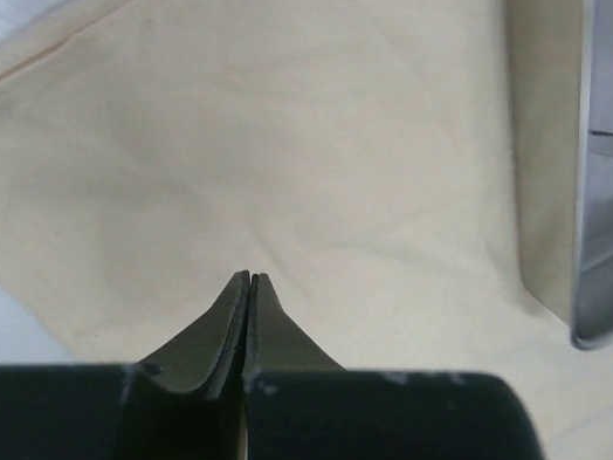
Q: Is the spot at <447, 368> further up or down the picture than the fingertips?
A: down
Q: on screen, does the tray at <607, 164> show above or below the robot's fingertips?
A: above
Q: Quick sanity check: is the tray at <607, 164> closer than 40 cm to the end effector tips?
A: yes
